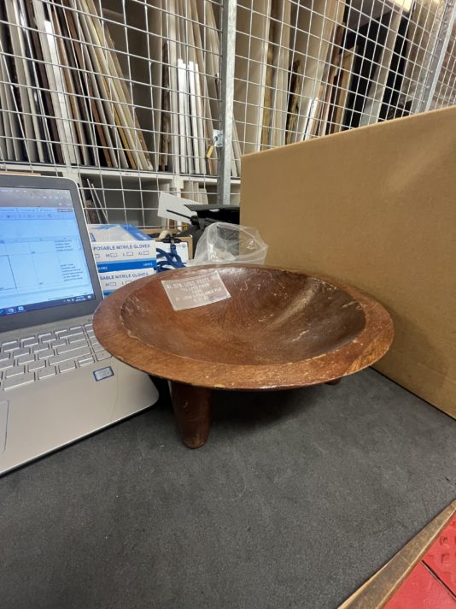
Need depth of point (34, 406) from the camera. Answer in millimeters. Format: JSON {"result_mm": 323}
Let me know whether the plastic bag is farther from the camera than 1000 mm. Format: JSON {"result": false}
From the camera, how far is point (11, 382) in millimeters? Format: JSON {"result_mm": 341}
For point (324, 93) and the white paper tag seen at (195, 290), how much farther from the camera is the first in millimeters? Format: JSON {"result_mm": 421}
